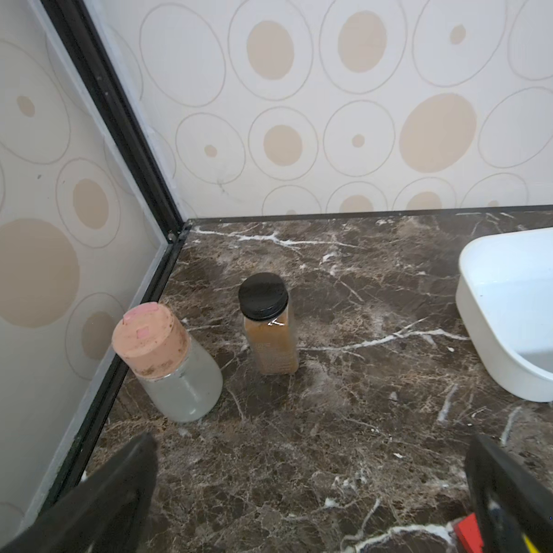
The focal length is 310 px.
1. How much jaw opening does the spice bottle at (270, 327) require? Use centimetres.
I'd put it at 4.4 centimetres.
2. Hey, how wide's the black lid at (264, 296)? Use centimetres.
It measures about 4.1 centimetres.
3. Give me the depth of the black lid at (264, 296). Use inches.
The camera is 10.4 inches from the black lid at (264, 296).
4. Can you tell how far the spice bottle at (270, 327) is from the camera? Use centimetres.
It's about 26.9 centimetres away.
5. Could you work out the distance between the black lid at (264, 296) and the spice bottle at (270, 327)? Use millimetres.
It comes to 26 millimetres.
